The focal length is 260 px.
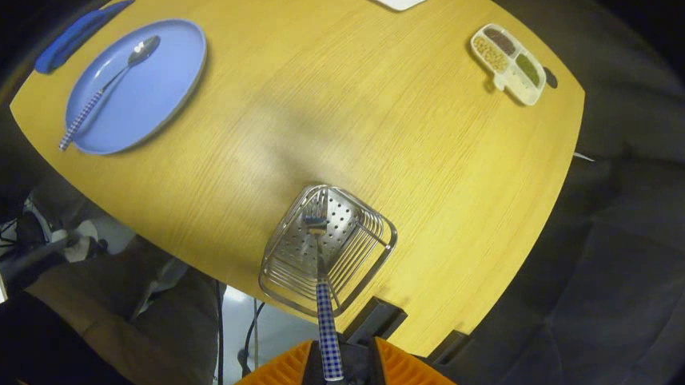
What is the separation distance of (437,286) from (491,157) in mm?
225

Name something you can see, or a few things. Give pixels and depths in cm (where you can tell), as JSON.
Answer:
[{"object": "fork", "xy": [324, 309]}, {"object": "wire cutlery holder", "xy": [356, 261]}, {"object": "divided snack tray", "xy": [508, 63]}, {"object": "blue plate", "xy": [157, 93], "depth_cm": 23.0}, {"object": "spoon", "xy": [144, 49]}]

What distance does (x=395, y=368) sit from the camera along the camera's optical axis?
0.090 m

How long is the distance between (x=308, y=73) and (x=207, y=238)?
0.243 meters

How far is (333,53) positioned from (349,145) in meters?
0.136

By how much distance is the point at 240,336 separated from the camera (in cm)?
96.8

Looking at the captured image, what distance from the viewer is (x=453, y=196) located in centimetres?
32.1

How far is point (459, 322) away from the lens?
340mm

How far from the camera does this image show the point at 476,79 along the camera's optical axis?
0.315 metres

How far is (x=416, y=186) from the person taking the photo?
0.309m

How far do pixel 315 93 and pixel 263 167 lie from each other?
0.365ft

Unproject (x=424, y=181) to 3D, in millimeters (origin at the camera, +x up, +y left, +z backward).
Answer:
(18, -100, -311)

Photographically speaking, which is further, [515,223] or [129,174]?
[515,223]

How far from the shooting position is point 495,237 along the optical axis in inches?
13.42

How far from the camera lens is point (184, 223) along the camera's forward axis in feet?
0.849

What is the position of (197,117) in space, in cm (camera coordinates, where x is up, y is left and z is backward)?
(10.4, 15.9, -25.1)
